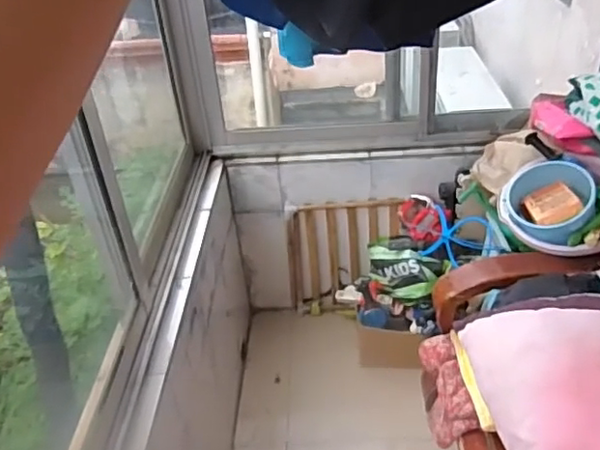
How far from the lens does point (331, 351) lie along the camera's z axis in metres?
2.04

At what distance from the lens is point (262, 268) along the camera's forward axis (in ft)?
7.28

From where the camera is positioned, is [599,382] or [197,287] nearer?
[599,382]

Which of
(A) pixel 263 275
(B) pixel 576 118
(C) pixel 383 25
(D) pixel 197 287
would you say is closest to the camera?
(C) pixel 383 25

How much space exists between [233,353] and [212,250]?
40.9cm

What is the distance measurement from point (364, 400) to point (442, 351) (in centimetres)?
43.7

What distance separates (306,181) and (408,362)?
2.227 feet

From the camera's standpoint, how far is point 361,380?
193.3cm

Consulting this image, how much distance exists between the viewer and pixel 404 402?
1843 mm

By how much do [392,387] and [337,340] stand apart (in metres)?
0.28

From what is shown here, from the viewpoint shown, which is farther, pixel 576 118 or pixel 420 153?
pixel 420 153

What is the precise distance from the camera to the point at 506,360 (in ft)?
3.50

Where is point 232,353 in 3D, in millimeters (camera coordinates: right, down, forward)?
(-213, 407, 1872)

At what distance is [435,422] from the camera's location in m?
1.43

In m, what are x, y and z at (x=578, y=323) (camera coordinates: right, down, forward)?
(0.502, 0.177, 1.046)

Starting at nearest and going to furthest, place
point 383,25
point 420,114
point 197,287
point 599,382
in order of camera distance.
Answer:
point 383,25
point 599,382
point 197,287
point 420,114

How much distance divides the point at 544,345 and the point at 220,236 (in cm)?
102.4

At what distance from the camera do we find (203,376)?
1479 millimetres

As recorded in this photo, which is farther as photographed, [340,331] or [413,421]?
[340,331]

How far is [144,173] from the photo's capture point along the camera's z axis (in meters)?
2.33

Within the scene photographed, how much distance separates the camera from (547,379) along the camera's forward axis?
987mm

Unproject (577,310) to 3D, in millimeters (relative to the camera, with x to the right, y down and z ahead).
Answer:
(518, 160, 1082)

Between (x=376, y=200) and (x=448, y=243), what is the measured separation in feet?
1.05
